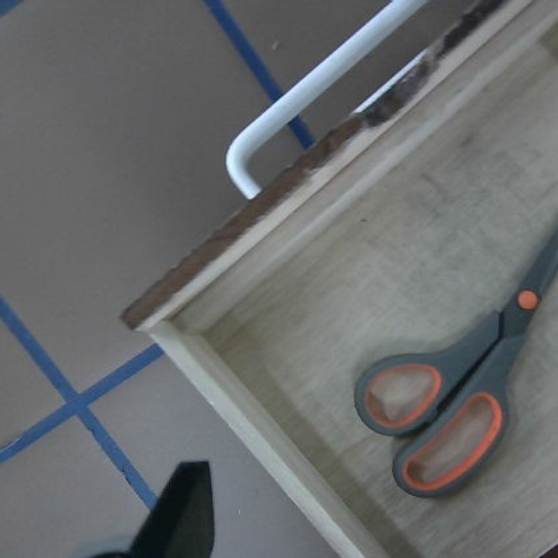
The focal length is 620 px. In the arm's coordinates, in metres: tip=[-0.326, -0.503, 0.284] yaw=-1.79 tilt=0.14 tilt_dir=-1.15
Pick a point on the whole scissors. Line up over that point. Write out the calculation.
Whole scissors: pixel (450, 389)
Spot straight below the gripper: (345, 347)
Error right in the picture ≈ 0.054 m
Error up in the picture ≈ -0.022 m
Picture right, in the arm's axes = (cos(yaw), sin(yaw)) = (cos(-1.79), sin(-1.79)) = (-0.217, -0.976)
Picture up, in the arm's axes = (-sin(yaw), cos(yaw)) = (0.976, -0.217)
Move = error right · picture right + error up · picture up = 0.054 · (-0.217, -0.976) + (-0.022) · (0.976, -0.217) = (-0.033, -0.048) m
New position = tip + move = (-0.326, -0.503) + (-0.033, -0.048) = (-0.359, -0.551) m
Length of the move = √((-0.033)² + (-0.048)²) = 0.058 m
Lined up before moving (within 0.02 m)? 0.058 ≥ 0.02, so no
